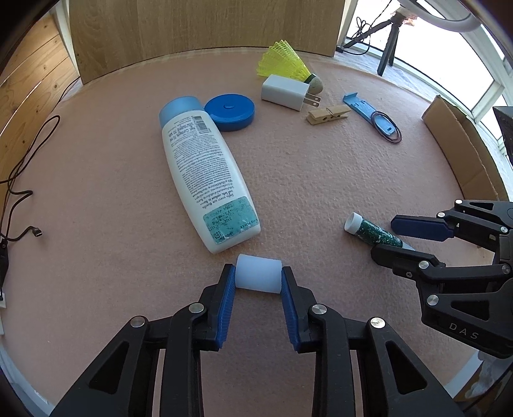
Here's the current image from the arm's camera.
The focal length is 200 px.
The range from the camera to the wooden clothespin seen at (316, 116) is 0.174 metres.
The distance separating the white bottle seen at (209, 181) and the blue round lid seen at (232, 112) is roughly 0.088 metres.
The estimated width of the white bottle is 0.045 metres.
